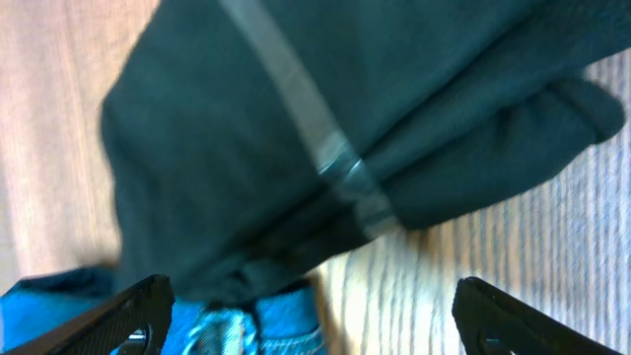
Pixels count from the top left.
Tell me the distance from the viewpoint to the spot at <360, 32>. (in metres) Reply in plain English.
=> Approximately 0.103 m.
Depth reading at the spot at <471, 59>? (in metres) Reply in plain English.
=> The spot at <471, 59> sits about 0.093 m away.
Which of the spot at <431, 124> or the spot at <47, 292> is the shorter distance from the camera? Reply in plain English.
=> The spot at <431, 124>, it seems.
